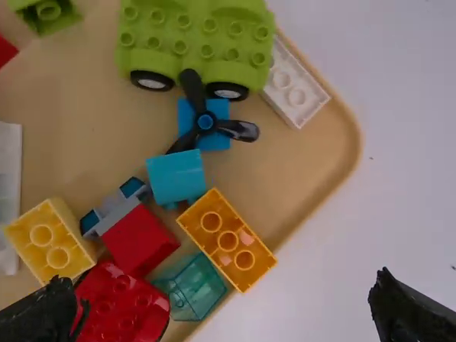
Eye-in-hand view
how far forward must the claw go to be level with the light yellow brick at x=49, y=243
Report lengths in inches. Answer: 2.8in.
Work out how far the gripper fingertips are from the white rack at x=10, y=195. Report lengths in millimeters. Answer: 164mm.
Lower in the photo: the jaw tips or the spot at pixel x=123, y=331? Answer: The spot at pixel x=123, y=331.
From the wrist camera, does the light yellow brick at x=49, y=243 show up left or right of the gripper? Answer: Left.
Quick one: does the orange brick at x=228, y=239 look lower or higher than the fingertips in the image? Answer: Higher.
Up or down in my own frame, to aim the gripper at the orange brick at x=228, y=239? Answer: Down.
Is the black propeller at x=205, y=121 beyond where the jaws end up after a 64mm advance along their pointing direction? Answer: Yes.
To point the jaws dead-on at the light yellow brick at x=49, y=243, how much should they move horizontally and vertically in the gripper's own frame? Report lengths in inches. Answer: 3.9in to the left, 1.3in down.
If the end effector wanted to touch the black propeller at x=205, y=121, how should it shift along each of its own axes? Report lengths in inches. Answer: 0.3in to the left, 1.1in up, 4.3in forward.
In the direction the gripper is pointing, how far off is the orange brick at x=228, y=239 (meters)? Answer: 0.085m.
